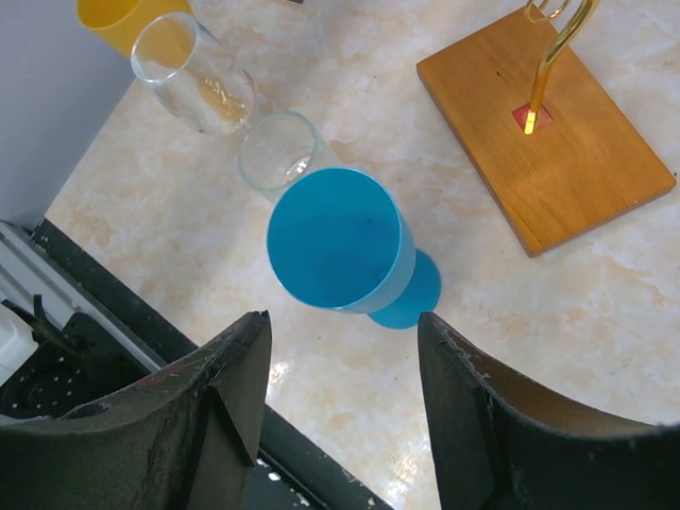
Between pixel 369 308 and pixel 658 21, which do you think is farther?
pixel 658 21

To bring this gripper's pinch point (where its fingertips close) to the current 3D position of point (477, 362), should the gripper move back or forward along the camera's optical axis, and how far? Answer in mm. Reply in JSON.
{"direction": "back", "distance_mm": 51}

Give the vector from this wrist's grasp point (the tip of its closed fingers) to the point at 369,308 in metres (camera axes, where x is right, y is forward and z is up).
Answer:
(0.017, 0.117, -0.010)

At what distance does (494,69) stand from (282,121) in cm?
20.3

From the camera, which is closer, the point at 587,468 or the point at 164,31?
the point at 587,468

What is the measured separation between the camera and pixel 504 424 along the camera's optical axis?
0.07 meters

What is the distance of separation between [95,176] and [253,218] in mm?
244

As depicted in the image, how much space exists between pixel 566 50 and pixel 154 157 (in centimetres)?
45.2

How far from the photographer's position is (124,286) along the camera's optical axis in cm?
52.3

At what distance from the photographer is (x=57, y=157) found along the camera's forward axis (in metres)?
0.63

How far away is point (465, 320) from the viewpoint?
0.38 m

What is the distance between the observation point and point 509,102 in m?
0.40

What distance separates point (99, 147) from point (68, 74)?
102 mm

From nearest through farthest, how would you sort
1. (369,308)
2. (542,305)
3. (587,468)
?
(587,468) → (369,308) → (542,305)

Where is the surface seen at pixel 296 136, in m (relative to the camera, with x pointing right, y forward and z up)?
(-0.032, 0.351, 0.090)

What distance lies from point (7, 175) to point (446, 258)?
1.855 ft

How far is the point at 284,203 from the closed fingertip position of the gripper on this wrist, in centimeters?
14.4

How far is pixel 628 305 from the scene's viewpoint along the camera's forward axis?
344mm

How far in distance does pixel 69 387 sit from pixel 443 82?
16.59 inches

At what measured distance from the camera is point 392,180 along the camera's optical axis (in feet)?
1.44

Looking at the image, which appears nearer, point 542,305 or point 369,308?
point 369,308

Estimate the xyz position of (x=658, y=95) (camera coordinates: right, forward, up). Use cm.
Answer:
(26.9, 37.7, 13.5)

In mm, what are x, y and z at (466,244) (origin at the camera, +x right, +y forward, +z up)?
(111, 399, 9)

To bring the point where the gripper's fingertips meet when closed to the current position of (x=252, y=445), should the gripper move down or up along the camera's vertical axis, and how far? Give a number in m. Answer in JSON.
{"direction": "down", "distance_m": 0.029}

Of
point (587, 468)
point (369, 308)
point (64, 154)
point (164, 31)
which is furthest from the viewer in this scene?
point (64, 154)

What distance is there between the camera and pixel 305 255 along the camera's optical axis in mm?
297

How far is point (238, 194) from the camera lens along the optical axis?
1.629ft
